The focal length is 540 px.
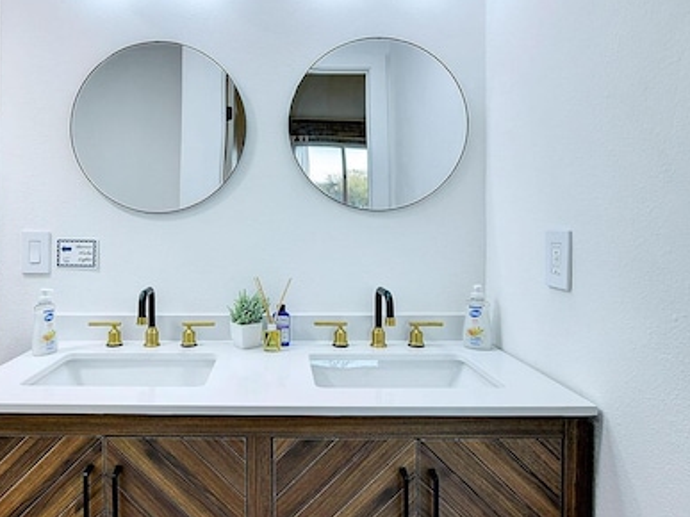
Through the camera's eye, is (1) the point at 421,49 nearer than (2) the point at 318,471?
No

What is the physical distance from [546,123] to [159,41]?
3.86 ft

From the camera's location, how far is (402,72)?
5.79ft

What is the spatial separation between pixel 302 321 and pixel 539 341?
693 millimetres

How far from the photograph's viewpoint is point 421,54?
1782 millimetres

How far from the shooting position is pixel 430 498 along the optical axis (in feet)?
3.77

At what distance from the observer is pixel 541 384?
133 centimetres

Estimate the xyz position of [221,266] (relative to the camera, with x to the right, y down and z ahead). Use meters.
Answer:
(-0.41, 0.03, 1.71)

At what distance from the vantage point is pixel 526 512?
117cm

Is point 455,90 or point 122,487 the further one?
point 455,90

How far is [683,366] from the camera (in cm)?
94

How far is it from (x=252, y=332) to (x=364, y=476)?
24.3 inches

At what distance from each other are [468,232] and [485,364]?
1.57ft

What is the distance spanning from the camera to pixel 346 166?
5.71 feet

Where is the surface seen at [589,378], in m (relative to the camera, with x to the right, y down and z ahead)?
(0.51, 0.26, 1.22)

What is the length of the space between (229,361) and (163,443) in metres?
0.39

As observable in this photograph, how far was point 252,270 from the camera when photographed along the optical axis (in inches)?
67.8

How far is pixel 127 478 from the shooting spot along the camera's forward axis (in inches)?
42.9

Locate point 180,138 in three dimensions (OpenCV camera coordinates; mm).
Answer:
(-534, -387, 1679)

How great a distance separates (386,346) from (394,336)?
77 mm

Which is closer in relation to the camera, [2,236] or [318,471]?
[318,471]
